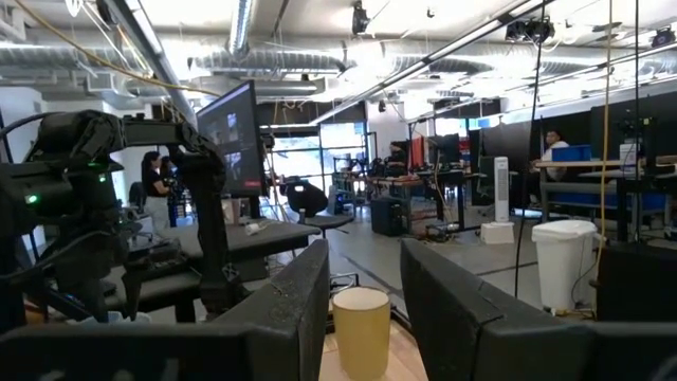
**Between the point at 164,329 and the point at 505,235, what's the distance in feet?**
16.3

**Tell me the distance between the point at 331,121 and the point at 361,149. Answer in feet.**
2.2

**Less than 0.3 feet between the lens and the point at 164,329?**
Yes.

**If you measured from the camera, would the point at 186,300 or the point at 505,235 be closer?**
point at 186,300

**Tell me how far into the scene the point at 569,239 sits, measured from the camera. Answer in feet.**
8.1

